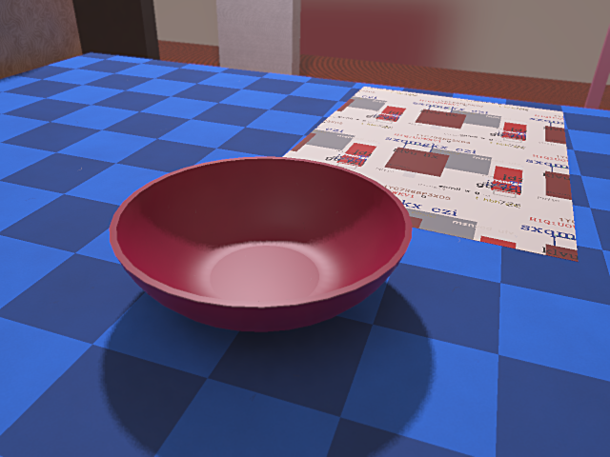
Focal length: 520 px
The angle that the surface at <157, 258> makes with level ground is 43 deg.
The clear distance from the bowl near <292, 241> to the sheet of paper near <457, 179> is 3 centimetres.
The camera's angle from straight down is 60 deg.
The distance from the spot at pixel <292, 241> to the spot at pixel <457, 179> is 15 centimetres.
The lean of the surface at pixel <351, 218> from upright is 40 deg.
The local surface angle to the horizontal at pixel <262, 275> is 0 deg.
